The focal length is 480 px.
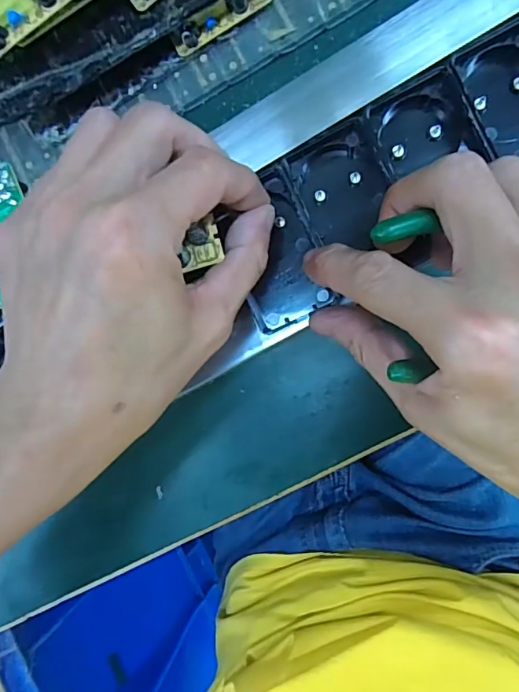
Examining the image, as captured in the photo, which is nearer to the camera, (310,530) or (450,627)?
(450,627)

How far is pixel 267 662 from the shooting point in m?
0.374

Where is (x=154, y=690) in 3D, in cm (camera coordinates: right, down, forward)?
(-10.7, 35.1, 50.2)

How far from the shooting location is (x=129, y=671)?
497mm

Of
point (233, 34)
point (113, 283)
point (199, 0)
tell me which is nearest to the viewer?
point (113, 283)

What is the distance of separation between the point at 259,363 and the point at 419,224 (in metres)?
0.157

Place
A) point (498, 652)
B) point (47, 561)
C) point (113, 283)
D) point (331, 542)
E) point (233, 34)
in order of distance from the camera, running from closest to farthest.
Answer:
1. point (113, 283)
2. point (233, 34)
3. point (498, 652)
4. point (47, 561)
5. point (331, 542)

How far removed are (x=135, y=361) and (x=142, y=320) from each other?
0.052 feet

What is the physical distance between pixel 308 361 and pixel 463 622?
0.714 ft

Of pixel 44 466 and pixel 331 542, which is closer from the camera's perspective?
pixel 44 466

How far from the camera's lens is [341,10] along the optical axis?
28.3 centimetres

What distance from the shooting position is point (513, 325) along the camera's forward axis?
150 mm

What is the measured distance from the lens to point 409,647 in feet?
1.081

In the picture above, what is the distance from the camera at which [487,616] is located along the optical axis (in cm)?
34.4

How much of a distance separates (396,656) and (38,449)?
28.5cm

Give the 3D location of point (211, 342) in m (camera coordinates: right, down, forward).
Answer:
(-0.019, -0.002, 0.199)

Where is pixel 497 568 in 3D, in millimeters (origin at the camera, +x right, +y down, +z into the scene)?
(190, 178, 387)

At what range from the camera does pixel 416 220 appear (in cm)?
17.7

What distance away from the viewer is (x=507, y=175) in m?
0.176

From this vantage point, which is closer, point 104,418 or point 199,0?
point 104,418

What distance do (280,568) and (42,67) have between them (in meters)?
0.410

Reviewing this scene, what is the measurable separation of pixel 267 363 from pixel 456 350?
16.3 cm

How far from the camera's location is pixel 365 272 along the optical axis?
17.9cm
